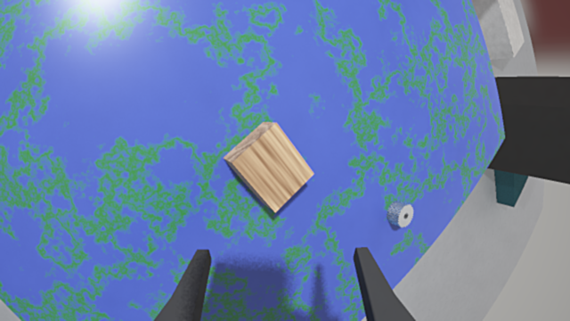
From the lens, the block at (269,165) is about 17.4 centimeters away.
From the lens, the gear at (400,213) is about 24.6 centimeters away.
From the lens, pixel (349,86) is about 22.0 centimeters away.
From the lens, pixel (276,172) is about 17.6 centimeters away.
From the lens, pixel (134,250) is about 16.3 centimeters away.
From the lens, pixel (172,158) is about 16.8 centimeters away.
